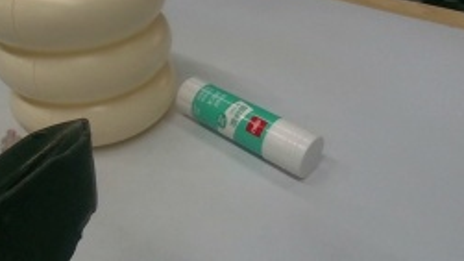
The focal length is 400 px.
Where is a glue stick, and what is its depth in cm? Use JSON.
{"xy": [244, 123], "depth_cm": 23.2}
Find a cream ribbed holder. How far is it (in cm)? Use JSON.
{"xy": [76, 26], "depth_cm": 19.0}
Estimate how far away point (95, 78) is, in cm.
20.9
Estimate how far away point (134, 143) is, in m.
0.25
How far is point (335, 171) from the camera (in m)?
0.23
